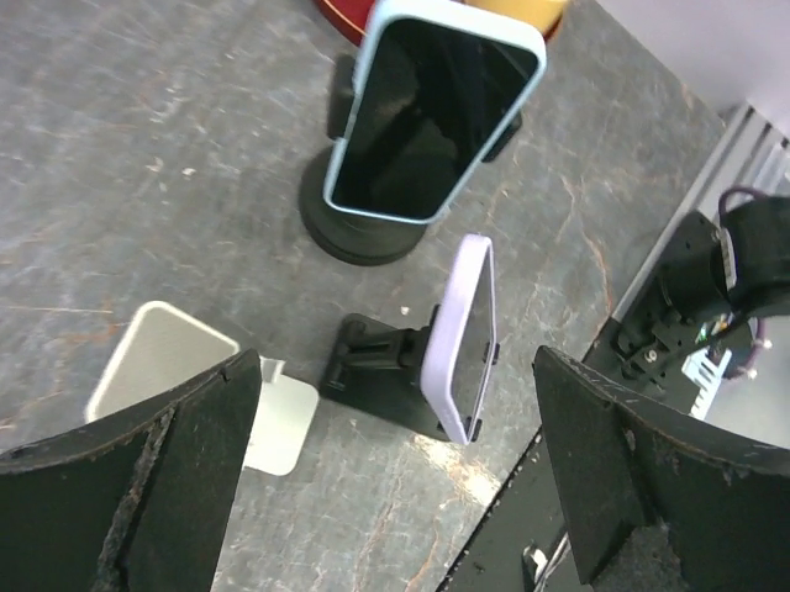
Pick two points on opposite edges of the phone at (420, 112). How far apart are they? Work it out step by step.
Physical size ≈ 7.4 cm
Endpoints: (355, 95), (501, 134)
Size in pixels = √((501 - 355)² + (134 - 95)²) = 151 px
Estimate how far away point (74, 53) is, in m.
0.376
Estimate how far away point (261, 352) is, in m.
0.356
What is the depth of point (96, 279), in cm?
33.8
